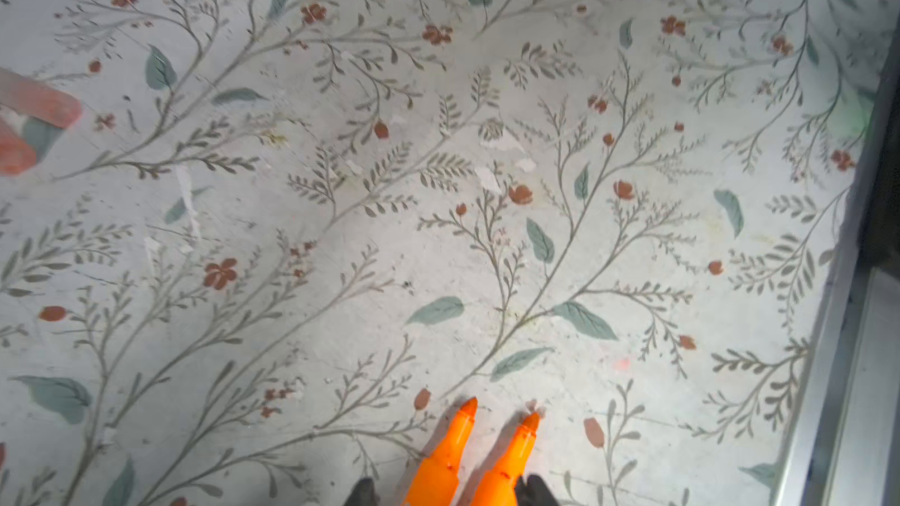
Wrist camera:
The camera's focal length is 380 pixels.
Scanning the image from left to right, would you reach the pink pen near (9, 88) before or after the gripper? Before
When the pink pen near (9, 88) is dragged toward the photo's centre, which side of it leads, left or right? Right
